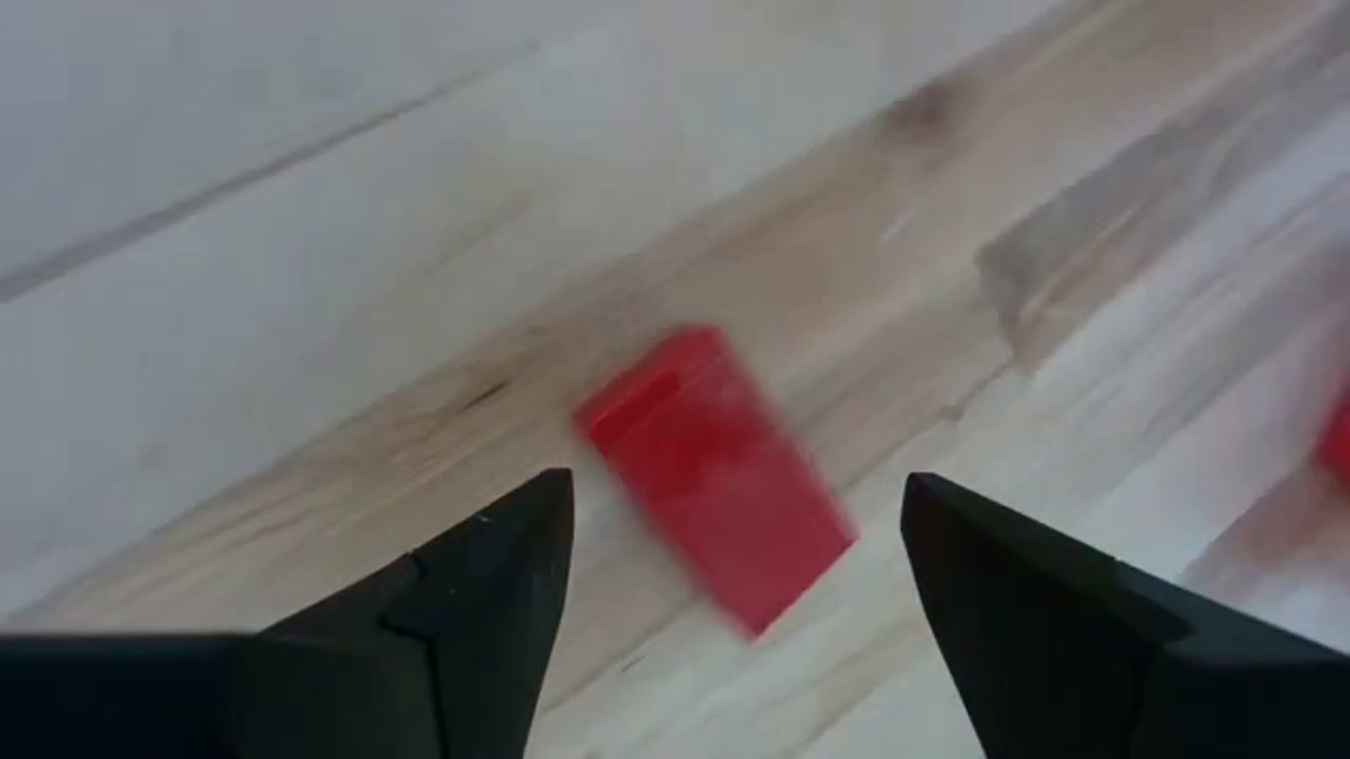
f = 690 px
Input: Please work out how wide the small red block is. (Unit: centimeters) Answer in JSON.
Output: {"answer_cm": 3.5}
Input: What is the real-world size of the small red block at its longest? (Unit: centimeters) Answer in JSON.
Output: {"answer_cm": 6.6}
